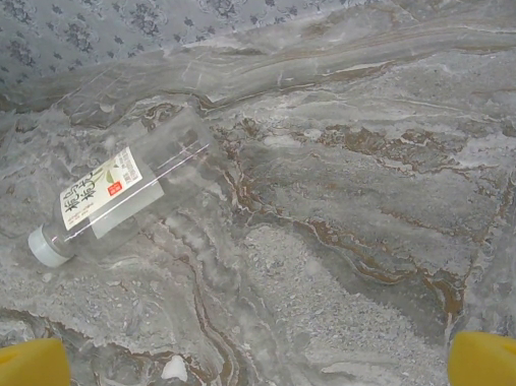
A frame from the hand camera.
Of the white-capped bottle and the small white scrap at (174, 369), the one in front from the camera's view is the small white scrap.
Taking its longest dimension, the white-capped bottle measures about 0.191 metres.
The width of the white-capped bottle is 0.069 metres.
